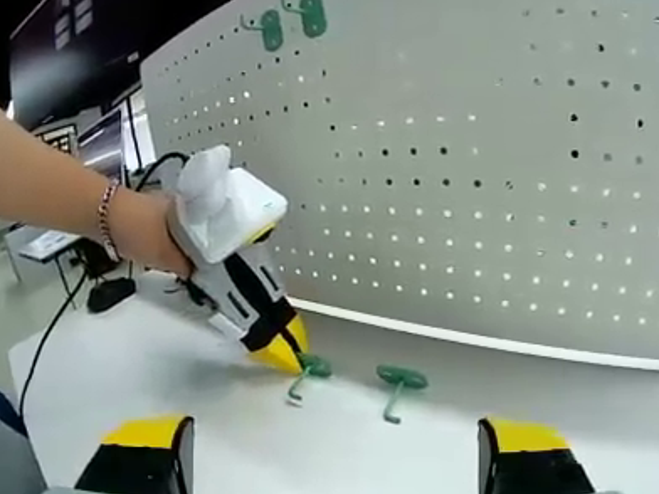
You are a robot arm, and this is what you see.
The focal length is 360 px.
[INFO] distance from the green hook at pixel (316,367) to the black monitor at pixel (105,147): 0.799 m
